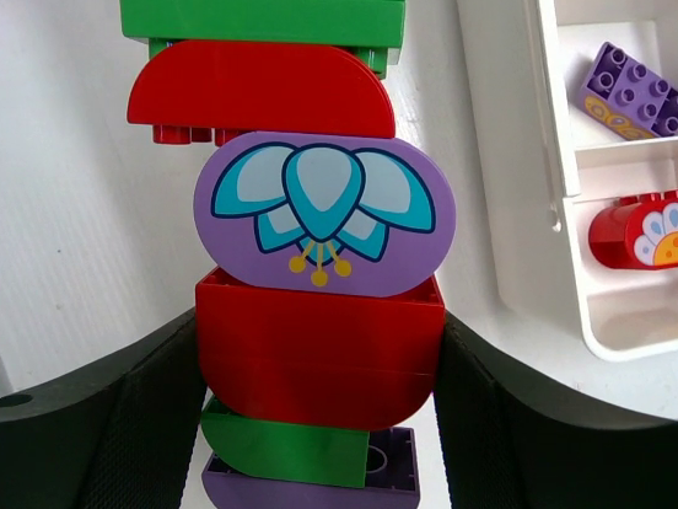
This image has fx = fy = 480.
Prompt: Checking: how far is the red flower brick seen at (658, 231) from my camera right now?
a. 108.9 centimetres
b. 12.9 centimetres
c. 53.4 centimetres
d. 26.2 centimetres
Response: d

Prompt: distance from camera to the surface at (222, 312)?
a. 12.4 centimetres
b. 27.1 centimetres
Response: a

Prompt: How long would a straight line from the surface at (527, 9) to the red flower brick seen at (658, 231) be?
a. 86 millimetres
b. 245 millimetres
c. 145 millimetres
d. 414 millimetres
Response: c

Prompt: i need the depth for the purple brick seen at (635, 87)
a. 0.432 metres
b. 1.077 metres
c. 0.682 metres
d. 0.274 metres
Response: d

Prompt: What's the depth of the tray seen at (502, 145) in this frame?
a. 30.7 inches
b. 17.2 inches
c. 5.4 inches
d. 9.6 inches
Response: d

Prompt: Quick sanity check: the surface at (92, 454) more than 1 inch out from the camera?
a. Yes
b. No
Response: a

